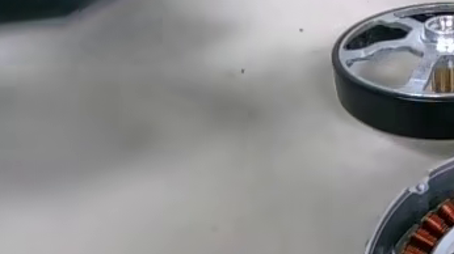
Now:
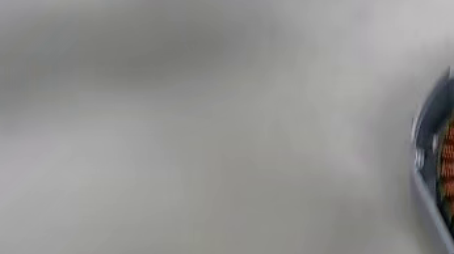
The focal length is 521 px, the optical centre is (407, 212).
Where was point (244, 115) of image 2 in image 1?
[210, 206]
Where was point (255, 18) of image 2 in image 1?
[232, 103]
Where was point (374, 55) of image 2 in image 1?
[345, 149]
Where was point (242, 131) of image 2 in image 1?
[205, 223]
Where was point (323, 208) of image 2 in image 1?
out of view
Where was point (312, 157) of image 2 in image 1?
out of view
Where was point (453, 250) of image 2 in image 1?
out of view
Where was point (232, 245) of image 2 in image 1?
out of view
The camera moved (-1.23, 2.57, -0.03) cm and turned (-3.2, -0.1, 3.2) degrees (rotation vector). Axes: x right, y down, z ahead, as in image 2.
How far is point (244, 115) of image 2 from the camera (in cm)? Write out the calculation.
Match in image 1: (210, 206)
Lens distortion: small
Without the rotation = (210, 206) rotated by (3.2, 0.1, -3.2) degrees = (210, 188)
Parallax in y = 188 − 115 = 73 px
Pixels from centre = 188 − 212 = -24 px
Depth = (focal length × move down − pixels from centre × move ahead) ÷ parallax = (521 × 2.57 − (-24) × (-0.03)) ÷ 73 = (1338.97 − 0.72) ÷ 73 = 1338.25 ÷ 73 = 18.3 cm
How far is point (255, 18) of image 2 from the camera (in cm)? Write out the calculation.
Match in image 1: (232, 103)
Lens distortion: small
Without the rotation = (232, 103) rotated by (3.2, 0.1, -3.2) degrees = (224, 82)
Parallax in y = 82 − 18 = 64 px
Pixels from centre = 82 − 212 = -130 px
Depth = (focal length × move down − pixels from centre × move ahead) ÷ parallax = (521 × 2.57 − (-130) × (-0.03)) ÷ 64 = (1338.97 − 3.9) ÷ 64 = 1335.07 ÷ 64 = 20.9 cm
